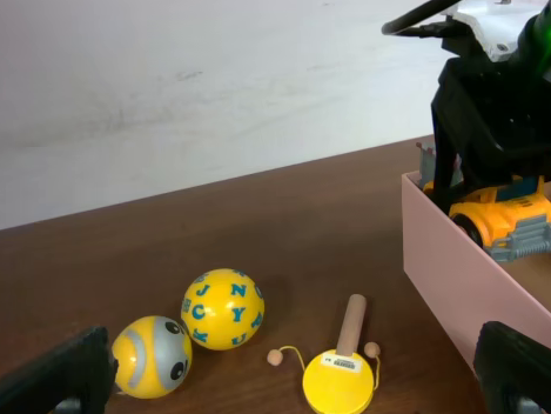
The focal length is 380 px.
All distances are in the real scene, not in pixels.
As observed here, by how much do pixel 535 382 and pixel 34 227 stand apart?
67.2 centimetres

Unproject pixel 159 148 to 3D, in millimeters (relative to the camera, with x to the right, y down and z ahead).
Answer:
(-174, -87, 585)

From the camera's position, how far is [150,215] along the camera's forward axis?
0.56 m

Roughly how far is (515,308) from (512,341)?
137 millimetres

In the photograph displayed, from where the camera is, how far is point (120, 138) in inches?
22.47

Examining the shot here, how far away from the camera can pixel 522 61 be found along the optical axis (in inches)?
7.21

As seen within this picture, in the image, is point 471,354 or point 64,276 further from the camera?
point 64,276

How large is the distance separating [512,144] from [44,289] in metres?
0.48

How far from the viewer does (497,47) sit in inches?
7.96

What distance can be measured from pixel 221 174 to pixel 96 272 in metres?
0.24

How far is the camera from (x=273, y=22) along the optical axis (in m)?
0.53

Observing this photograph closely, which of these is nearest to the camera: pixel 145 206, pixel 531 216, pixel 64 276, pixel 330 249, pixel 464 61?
pixel 464 61

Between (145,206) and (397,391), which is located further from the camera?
(145,206)

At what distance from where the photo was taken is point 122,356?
0.26 metres

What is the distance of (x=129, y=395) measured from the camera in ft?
0.97

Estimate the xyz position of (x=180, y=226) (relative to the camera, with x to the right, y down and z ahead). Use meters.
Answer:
(-0.126, 0.026, 0.518)

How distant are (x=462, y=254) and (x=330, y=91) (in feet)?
1.32

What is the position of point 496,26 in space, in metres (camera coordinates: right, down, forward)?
(0.126, -0.103, 0.209)

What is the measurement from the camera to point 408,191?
303 millimetres

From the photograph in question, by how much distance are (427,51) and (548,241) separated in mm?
433

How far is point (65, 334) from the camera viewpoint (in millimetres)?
375

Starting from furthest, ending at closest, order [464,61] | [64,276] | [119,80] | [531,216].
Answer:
[119,80], [64,276], [531,216], [464,61]

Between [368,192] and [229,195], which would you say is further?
[229,195]
